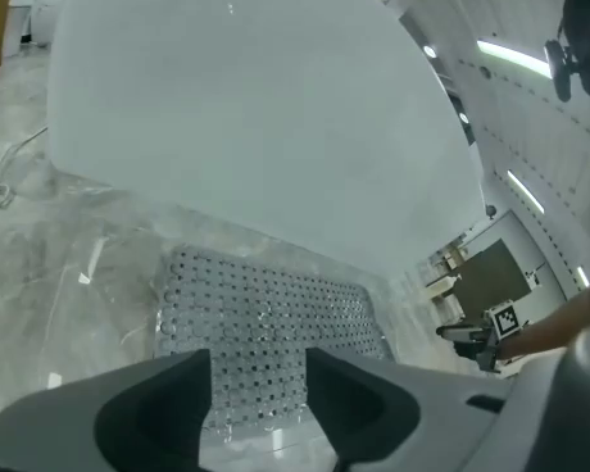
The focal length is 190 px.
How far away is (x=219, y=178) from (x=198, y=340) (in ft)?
1.13

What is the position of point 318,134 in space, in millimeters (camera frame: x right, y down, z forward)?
(55, -220, 405)

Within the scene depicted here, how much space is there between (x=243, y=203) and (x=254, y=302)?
0.810 ft

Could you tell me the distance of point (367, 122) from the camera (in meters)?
0.41

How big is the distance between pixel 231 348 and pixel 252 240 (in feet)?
0.96

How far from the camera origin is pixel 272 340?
359 mm

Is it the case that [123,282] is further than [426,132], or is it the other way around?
[426,132]

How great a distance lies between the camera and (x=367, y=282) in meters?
0.82

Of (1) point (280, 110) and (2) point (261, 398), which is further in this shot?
(1) point (280, 110)

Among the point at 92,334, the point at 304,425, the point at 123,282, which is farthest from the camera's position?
the point at 304,425

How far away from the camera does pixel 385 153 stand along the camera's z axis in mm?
472

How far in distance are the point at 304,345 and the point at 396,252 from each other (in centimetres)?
61.7

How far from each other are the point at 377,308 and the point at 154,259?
30.89 inches

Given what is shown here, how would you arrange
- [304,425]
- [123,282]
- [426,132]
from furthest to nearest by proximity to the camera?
[426,132], [304,425], [123,282]

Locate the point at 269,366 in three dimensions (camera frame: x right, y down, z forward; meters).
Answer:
(-0.041, 0.248, 0.319)

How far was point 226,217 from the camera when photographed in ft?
1.62

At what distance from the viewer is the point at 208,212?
0.47 metres

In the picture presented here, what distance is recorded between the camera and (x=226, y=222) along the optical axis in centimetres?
49.8

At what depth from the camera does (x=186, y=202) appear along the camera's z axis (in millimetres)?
432

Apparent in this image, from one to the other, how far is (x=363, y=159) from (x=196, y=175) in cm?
39.8

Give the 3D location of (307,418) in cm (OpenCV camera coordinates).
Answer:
(3.8, 35.9, 29.2)

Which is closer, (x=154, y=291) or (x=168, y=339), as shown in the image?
(x=168, y=339)

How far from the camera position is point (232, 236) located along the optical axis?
48.2cm
